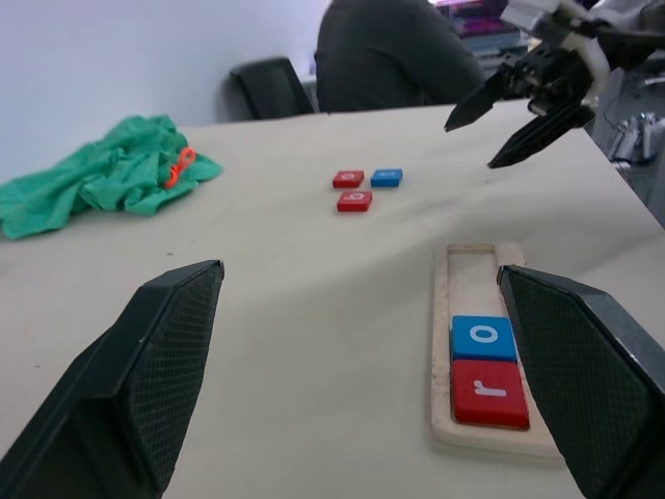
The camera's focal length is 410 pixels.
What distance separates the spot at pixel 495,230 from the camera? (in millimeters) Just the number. 314
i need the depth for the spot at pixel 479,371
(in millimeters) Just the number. 193
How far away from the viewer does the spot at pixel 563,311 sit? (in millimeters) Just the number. 75
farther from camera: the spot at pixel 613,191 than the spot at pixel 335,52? no
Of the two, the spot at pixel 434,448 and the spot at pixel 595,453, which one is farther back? spot at pixel 434,448
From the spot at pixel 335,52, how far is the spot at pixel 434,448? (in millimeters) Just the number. 901
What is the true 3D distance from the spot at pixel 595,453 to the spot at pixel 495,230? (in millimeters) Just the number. 265
